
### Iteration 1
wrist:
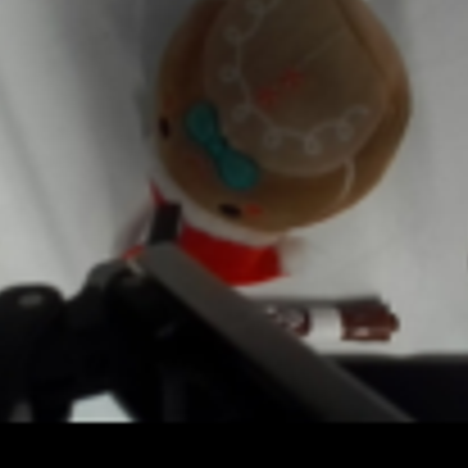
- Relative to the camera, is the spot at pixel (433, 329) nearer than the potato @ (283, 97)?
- no

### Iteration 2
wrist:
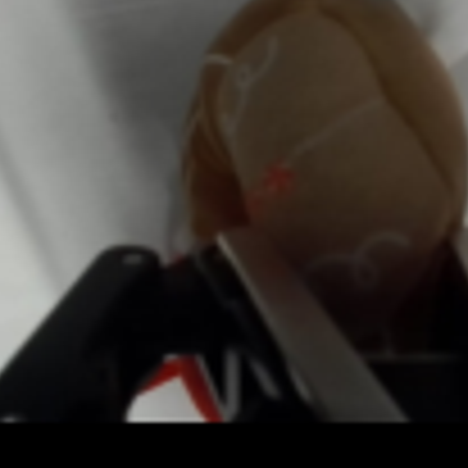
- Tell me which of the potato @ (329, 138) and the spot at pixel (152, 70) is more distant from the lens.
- The spot at pixel (152, 70) is the farther one.
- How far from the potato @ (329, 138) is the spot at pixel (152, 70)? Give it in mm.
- The distance is about 89 mm.
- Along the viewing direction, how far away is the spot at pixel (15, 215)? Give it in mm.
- Estimated at 203 mm.
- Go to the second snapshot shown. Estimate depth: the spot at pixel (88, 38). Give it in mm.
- Estimated at 177 mm.
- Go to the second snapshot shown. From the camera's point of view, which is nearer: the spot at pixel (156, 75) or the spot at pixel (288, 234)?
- The spot at pixel (288, 234) is closer.
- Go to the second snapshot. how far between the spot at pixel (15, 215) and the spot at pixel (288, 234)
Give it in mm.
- Somewhere around 127 mm.
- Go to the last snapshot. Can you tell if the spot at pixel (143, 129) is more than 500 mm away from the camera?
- no
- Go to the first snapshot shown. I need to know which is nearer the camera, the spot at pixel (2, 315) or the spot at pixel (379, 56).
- The spot at pixel (2, 315), by the look of it.
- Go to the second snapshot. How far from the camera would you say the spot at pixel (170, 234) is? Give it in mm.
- Its depth is about 205 mm.
